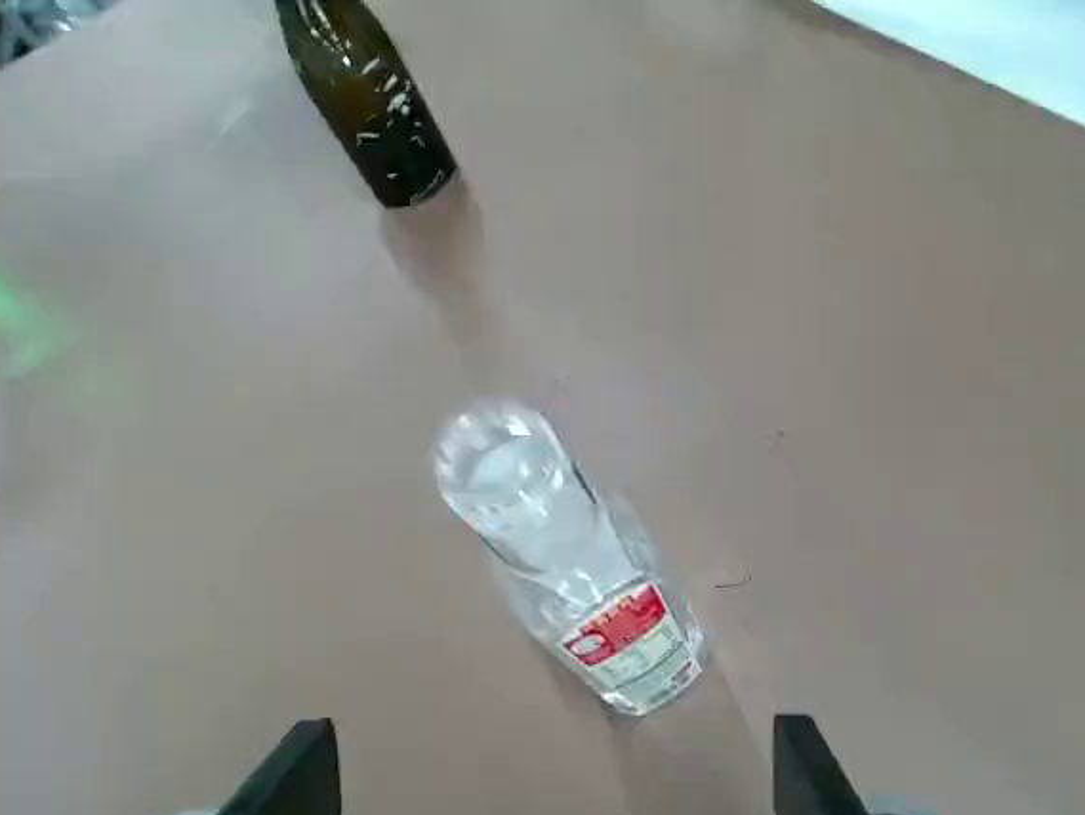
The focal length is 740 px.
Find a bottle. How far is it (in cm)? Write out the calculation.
Pixel: (353, 71)
Edge pixels: (324, 116), (404, 68)
Apparent size = sqrt((404 - 324)^2 + (116 - 68)^2) = 93 px
True size ≈ 8.0 cm
Distance from the camera = focal length * true size / apparent size = 740 * 8.0 / 93 = 63.7 cm
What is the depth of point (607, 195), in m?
0.614
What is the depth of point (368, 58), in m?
0.598
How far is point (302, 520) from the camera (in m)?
0.513
